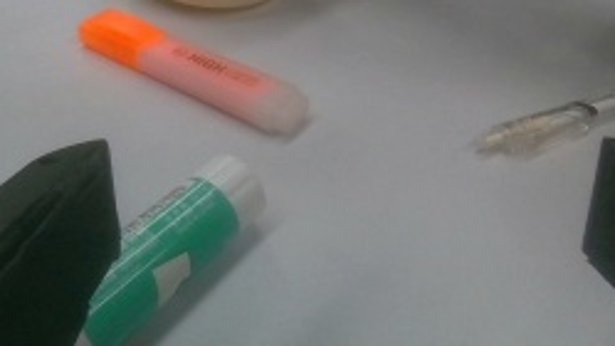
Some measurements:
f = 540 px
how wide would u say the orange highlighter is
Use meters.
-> 0.022 m
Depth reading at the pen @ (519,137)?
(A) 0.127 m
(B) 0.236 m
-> B
